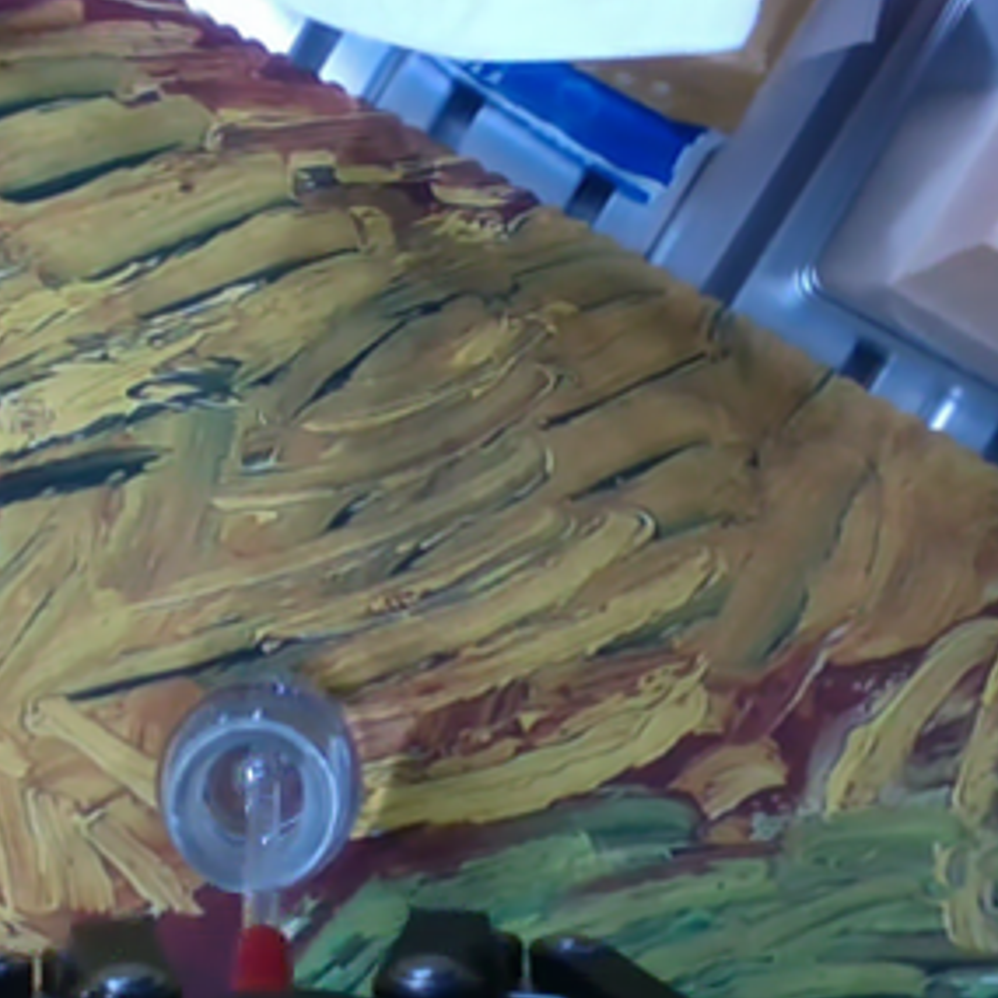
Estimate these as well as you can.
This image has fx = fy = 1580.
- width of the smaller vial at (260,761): 4.0cm
